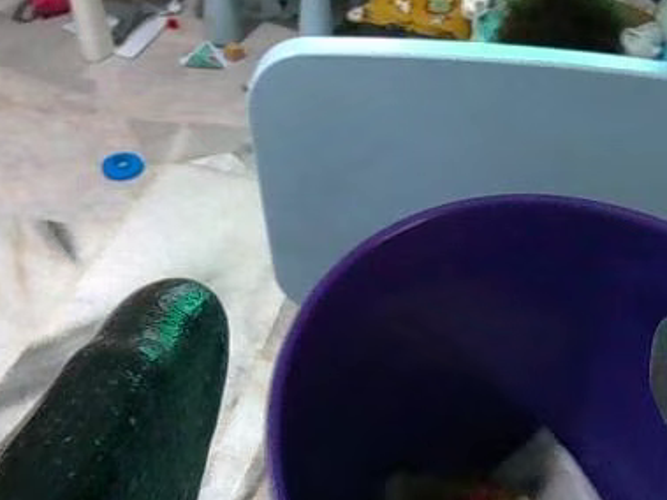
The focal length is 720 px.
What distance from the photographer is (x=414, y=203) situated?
1.489ft

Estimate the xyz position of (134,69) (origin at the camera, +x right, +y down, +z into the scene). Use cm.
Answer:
(-40.2, -36.7, 150.5)

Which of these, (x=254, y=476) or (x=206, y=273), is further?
(x=206, y=273)

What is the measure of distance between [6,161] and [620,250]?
1177 millimetres

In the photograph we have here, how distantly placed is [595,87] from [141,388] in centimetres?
38.3

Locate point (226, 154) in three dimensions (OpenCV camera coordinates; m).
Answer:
(-0.191, -0.173, 1.324)

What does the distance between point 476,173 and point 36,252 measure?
0.899 m

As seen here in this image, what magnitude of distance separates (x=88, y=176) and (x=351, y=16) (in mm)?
605

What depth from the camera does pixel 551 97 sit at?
1.333 ft

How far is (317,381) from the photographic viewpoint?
14.11 inches

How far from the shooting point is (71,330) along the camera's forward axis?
41.24 inches

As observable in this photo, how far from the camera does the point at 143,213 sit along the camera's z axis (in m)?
1.212

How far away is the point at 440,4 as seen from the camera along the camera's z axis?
1439 mm

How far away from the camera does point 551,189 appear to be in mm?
440

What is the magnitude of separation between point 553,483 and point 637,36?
2.744ft

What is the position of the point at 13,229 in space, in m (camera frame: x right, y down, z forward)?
(-0.506, -0.031, 1.183)

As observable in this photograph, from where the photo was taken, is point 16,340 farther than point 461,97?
Yes

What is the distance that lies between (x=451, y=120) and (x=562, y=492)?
0.918 feet

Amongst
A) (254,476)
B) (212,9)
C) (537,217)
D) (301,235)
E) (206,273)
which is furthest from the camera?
(212,9)

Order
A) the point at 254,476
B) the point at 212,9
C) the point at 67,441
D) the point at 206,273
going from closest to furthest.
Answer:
the point at 67,441, the point at 254,476, the point at 206,273, the point at 212,9

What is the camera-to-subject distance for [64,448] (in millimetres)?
65

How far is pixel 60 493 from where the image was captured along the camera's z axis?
62 millimetres

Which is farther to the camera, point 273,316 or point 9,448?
point 273,316
